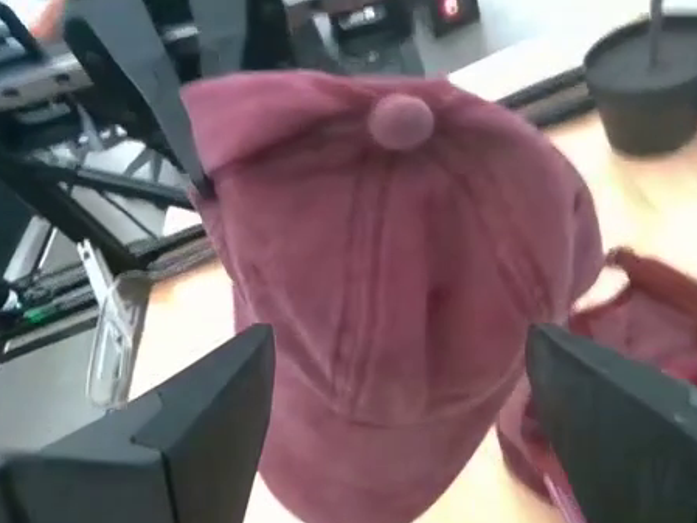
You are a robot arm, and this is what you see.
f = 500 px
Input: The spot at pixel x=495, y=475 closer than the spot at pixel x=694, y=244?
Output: Yes.
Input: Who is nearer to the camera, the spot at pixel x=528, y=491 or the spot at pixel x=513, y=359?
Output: The spot at pixel x=513, y=359, it seems.
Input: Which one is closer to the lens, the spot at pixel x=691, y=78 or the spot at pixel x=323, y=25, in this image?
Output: The closer one is the spot at pixel x=323, y=25.
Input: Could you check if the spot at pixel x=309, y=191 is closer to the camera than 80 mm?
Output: No.
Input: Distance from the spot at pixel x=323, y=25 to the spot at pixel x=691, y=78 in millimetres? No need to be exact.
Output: They're about 409 mm apart.
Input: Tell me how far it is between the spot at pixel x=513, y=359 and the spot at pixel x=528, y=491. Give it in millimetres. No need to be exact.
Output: Just about 283 mm.
